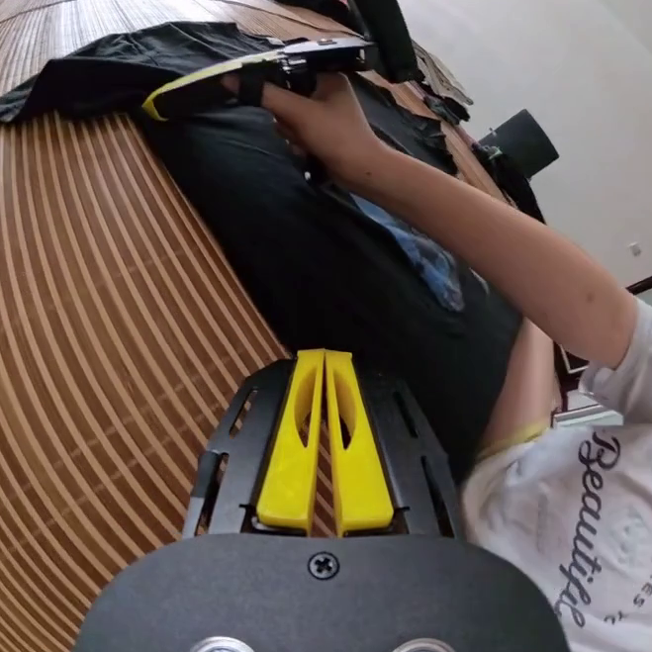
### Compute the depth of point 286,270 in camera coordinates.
Roughly 25.3 centimetres

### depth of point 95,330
Roughly 14.5 centimetres

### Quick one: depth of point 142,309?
Roughly 17.1 centimetres

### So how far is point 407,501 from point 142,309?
Roughly 19.4 centimetres

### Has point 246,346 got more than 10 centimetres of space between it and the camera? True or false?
True

